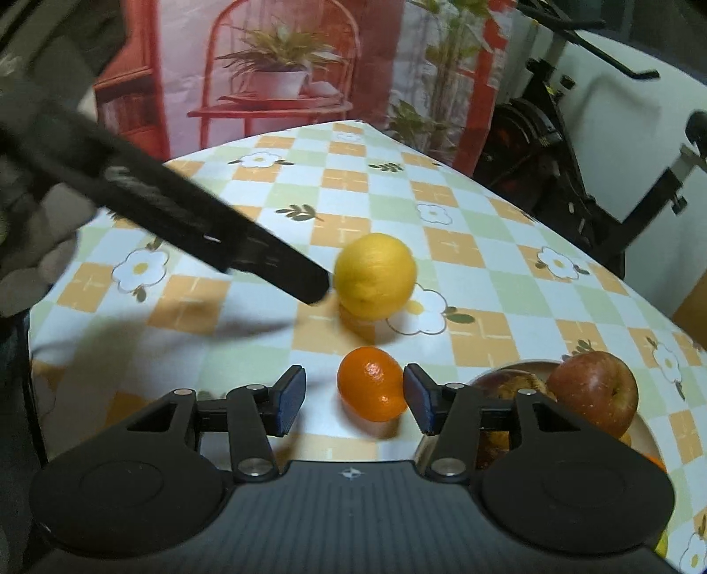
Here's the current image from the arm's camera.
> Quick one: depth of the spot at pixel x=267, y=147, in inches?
17.1 inches
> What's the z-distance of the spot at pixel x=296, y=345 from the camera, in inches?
8.2 inches
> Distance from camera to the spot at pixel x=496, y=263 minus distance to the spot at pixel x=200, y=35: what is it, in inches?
-10.6 inches
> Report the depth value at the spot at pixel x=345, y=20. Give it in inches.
25.6 inches
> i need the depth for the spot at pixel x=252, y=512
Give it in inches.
1.7 inches
